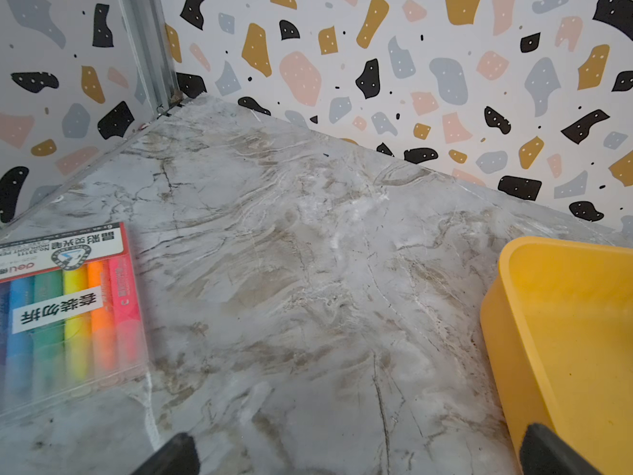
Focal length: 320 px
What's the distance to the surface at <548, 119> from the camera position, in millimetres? 366 millimetres
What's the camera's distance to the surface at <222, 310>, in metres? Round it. 0.26 metres
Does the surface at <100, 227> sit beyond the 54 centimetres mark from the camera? no
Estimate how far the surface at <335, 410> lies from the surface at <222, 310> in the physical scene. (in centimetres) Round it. 12 centimetres
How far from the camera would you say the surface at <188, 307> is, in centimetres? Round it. 26 centimetres
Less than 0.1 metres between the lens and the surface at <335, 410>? no
